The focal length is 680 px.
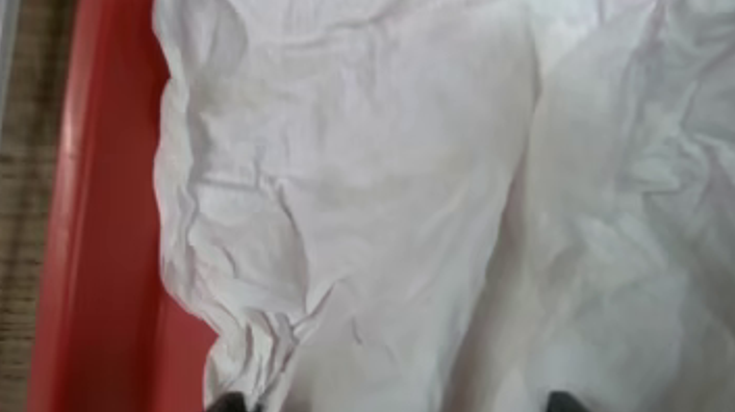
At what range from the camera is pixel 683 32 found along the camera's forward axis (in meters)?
0.102

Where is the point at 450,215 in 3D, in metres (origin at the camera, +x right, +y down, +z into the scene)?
(0.013, 0.001, 0.105)

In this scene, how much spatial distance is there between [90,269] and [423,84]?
0.062 meters

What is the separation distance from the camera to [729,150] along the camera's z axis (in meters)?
0.098

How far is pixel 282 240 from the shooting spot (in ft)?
0.368

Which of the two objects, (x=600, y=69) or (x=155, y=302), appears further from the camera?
(x=155, y=302)

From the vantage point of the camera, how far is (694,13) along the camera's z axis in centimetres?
10.2

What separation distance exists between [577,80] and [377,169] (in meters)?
0.035

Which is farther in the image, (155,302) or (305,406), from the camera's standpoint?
(155,302)

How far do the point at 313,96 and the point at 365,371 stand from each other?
4.6 cm

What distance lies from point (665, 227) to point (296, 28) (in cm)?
6.7

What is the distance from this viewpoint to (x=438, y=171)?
107 mm

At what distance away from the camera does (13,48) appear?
12.4cm

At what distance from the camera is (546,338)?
3.79 inches

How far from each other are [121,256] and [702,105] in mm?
98

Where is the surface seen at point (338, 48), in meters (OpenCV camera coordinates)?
(-0.005, -0.026, 0.113)

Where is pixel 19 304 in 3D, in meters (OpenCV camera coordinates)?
(-0.061, 0.017, 0.123)

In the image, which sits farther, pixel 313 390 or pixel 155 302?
pixel 155 302

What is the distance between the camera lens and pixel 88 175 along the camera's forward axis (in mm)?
110

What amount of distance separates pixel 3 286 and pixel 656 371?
0.109 m

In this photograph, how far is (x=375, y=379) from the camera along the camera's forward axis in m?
0.099
